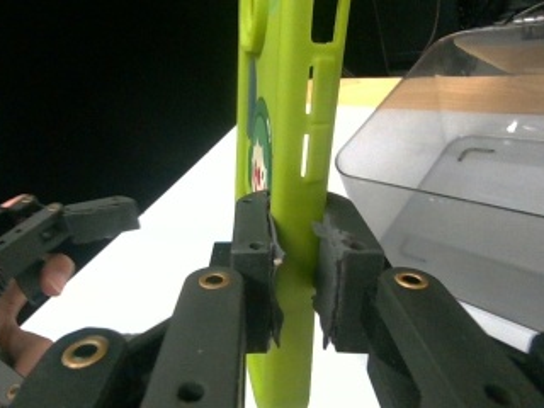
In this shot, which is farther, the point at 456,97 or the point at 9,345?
the point at 456,97

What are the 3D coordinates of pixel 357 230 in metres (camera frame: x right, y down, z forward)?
(0.019, 0.006, 0.085)

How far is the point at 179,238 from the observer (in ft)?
1.34

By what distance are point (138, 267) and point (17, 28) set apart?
2.170 ft

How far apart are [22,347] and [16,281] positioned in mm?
37

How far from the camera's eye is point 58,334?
0.37 meters

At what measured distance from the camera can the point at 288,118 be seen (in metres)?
0.08

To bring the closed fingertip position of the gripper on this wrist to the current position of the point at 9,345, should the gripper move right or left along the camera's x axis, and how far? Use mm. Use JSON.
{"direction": "left", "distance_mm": 141}

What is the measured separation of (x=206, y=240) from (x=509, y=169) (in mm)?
280

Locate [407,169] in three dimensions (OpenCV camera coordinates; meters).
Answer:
(0.109, -0.028, 0.304)

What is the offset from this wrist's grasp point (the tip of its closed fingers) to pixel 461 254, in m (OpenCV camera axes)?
(0.101, 0.019, 0.096)

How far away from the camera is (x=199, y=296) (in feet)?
0.22

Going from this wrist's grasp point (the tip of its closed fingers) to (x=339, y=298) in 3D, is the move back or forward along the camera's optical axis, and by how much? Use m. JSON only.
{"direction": "back", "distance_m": 0.034}

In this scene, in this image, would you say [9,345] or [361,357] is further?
[361,357]

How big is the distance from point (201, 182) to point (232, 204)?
0.08 metres

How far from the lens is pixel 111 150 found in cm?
93.5

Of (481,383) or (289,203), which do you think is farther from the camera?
(289,203)

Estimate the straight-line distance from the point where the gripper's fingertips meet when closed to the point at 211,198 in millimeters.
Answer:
338

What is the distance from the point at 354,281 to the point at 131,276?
36.4 cm

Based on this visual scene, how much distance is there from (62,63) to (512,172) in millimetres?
882

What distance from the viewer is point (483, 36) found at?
28.0cm

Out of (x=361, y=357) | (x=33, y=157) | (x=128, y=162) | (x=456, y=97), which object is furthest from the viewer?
(x=128, y=162)

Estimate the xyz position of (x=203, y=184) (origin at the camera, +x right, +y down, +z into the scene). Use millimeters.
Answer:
(-88, -25, 469)

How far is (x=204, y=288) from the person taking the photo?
69 millimetres

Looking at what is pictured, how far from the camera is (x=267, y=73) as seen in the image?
3.83 inches

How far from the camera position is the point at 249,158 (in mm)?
163

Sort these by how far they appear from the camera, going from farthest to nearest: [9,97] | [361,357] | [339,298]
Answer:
[9,97]
[361,357]
[339,298]
